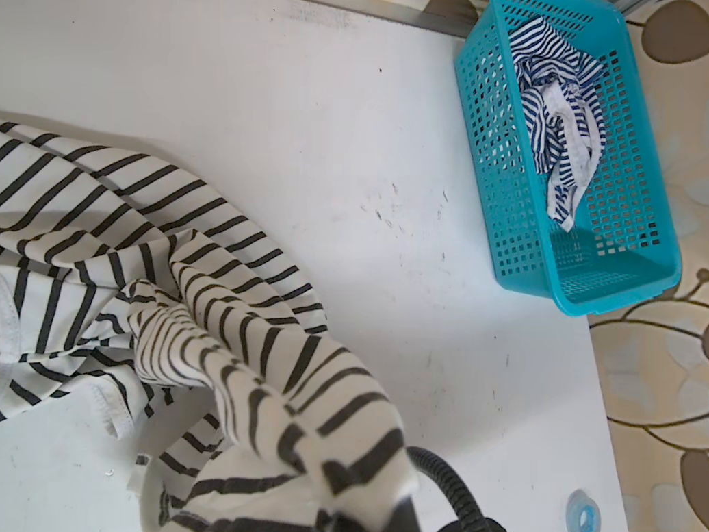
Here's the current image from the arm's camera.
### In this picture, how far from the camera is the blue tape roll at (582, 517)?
55.4 cm

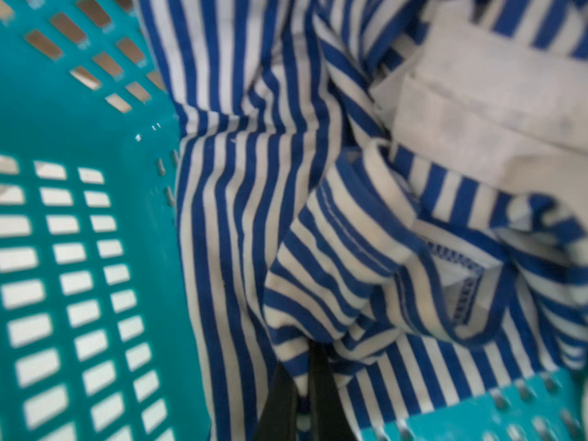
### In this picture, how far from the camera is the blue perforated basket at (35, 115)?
10.2 cm

